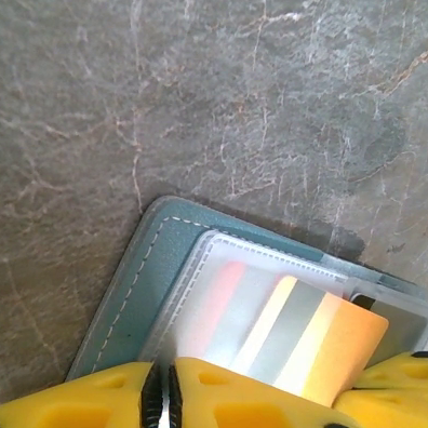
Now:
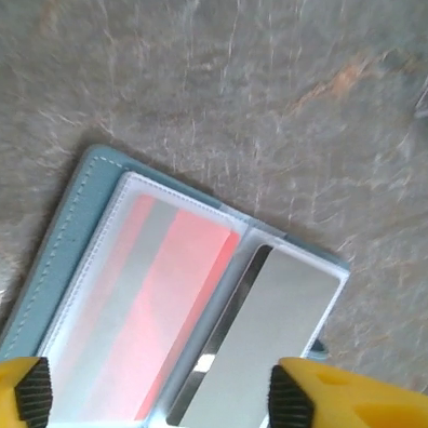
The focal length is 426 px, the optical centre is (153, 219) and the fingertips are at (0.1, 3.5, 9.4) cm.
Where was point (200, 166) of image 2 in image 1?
[269, 182]
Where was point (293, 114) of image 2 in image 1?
[398, 88]
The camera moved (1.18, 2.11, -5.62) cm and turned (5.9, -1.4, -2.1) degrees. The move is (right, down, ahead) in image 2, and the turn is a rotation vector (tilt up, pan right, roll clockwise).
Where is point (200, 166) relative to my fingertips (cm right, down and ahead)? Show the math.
In image 1: (269, 182)
Lens distortion: small
Corrected for the turn = (269, 182) rotated by (-5.9, 1.4, 2.1) degrees = (280, 230)
Parallax in x = 280 − 200 = 80 px
Pixels from centre = 280 − 153 = 127 px
Depth = (focal length × move right − pixels from centre × move ahead) / parallax = (426 × 1.18 − 127 × (-5.62)) / 80 = (502.68 − (-713.74)) / 80 = 1216.42 / 80 = 15.2 cm
Right of the camera = (x − centre x) × depth / focal length = (200 − 153) × 15.2 / 426 = 1.7 cm
Down from the camera = (y − centre y) × depth / focal length = (166 − 219) × 15.2 / 426 = -1.9 cm
From the fingertips = (right, down, depth) − fingertips = (1.7, -1.9, 15.2) − (0.1, 3.5, 9.4) = (1.6, -5.4, 5.8) cm
Between the fingers? no
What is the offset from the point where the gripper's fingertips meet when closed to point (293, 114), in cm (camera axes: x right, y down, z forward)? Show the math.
In image 1: (398, 88)
Lens distortion: small
Corrected for the turn = (398, 88) rotated by (-5.9, 1.4, 2.1) degrees = (410, 142)
Parallax in x = 410 − 293 = 117 px
Pixels from centre = 410 − 153 = 257 px
Depth = (focal length × move right − pixels from centre × move ahead) / parallax = (426 × 1.18 − 257 × (-5.62)) / 117 = (502.68 − (-1444.34)) / 117 = 1947.02 / 117 = 16.6 cm
Right of the camera = (x − centre x) × depth / focal length = (293 − 153) × 16.6 / 426 = 5.5 cm
Down from the camera = (y − centre y) × depth / focal length = (114 − 219) × 16.6 / 426 = -4.1 cm
From the fingertips = (right, down, depth) − fingertips = (5.5, -4.1, 16.6) − (0.1, 3.5, 9.4) = (5.4, -7.6, 7.2) cm
Between the fingers? no
